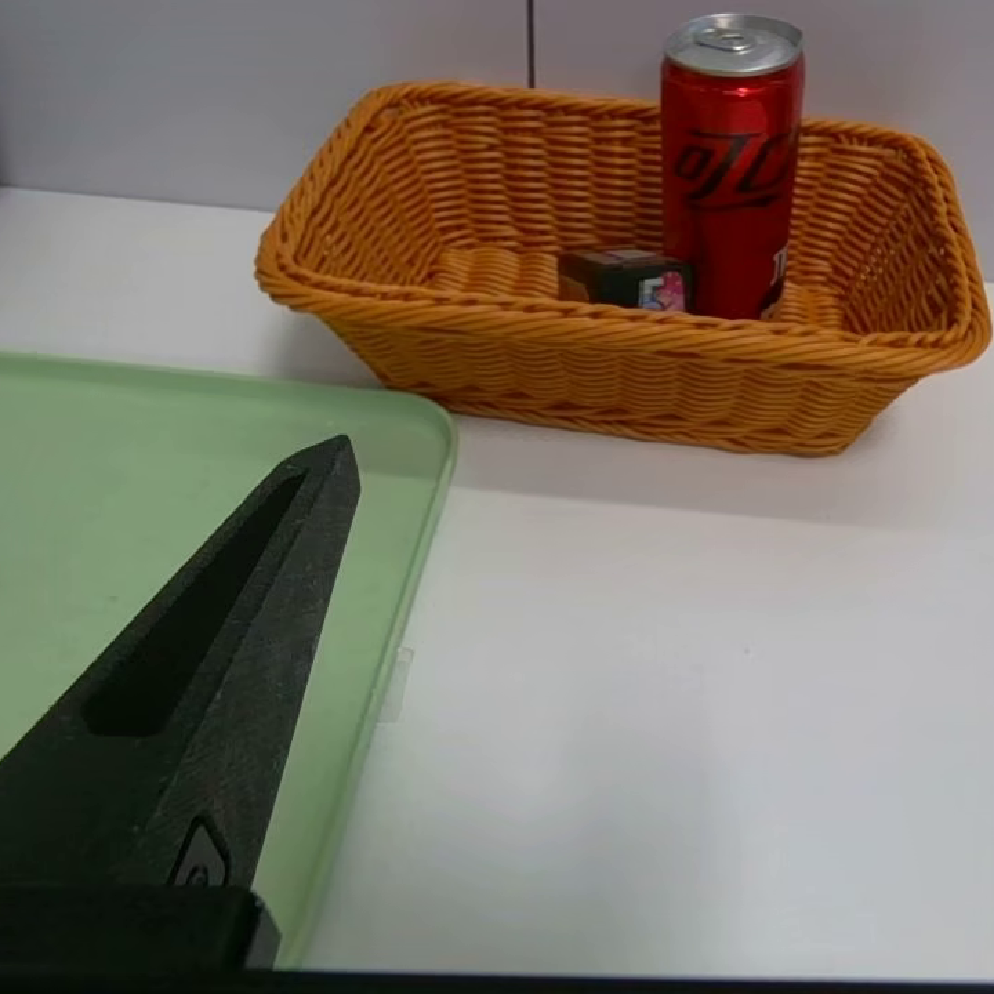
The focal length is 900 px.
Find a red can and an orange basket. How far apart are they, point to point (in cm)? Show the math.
Red can: at (731, 66), depth ≈ 32.7 cm
Orange basket: at (467, 181), depth ≈ 48.5 cm
Offset in the image plane ≈ 12.5 cm
Depth offset = 48.5 − 32.7 = 15.8 cm
Distance = √(offset in the image plane² + depth offset²) = √(12.5² + 15.8²) = 20.1 cm
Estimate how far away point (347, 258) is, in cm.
40.8
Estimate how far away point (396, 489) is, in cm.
38.7
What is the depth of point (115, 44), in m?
0.474
